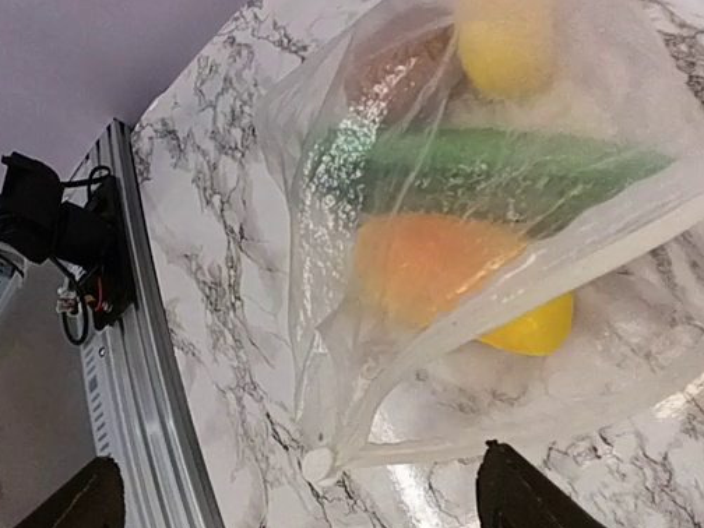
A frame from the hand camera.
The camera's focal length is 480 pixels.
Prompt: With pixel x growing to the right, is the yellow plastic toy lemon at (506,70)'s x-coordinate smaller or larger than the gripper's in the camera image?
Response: larger

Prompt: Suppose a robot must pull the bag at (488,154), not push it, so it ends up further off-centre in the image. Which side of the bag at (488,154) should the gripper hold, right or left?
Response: right

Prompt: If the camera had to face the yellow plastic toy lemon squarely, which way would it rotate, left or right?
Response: right

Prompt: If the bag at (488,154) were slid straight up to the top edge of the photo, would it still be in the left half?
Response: no

